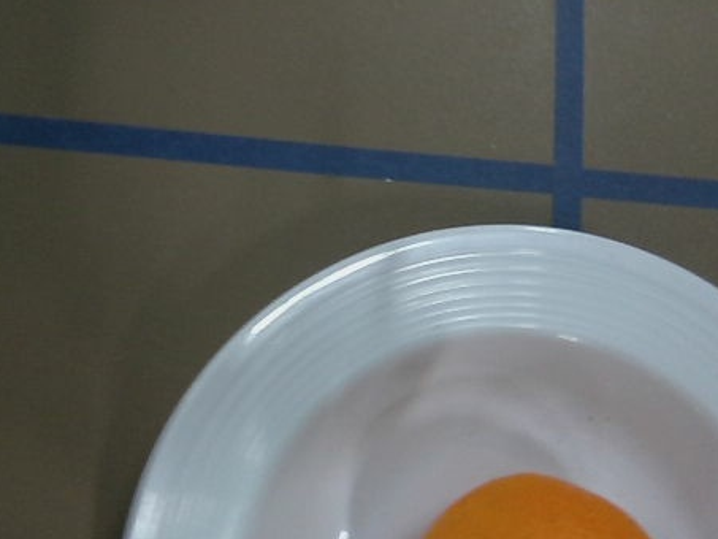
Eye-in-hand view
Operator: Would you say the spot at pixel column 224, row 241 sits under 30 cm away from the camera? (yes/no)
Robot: Yes
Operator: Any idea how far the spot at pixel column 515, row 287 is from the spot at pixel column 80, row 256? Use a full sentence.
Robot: Taking depth into account, the spot at pixel column 515, row 287 and the spot at pixel column 80, row 256 are 13.7 cm apart.
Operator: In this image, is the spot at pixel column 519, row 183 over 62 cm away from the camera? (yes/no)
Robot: No
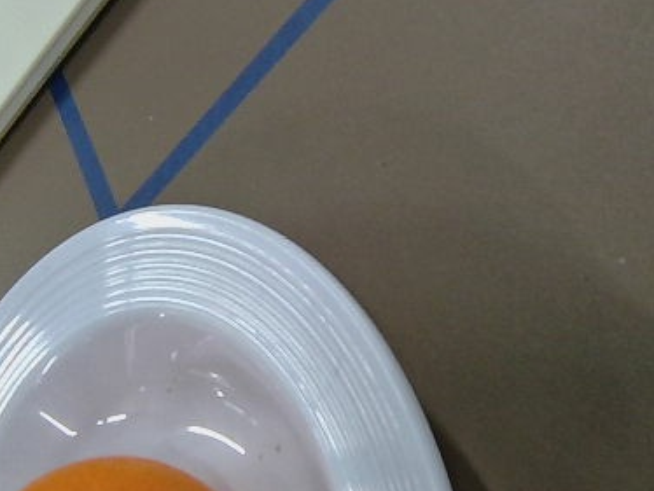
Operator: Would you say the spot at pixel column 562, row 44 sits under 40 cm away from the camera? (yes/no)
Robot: Yes
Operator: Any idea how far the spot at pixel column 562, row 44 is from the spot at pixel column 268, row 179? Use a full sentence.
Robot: Taking depth into account, the spot at pixel column 562, row 44 and the spot at pixel column 268, row 179 are 10.0 cm apart.
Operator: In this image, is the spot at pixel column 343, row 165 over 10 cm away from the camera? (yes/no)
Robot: Yes
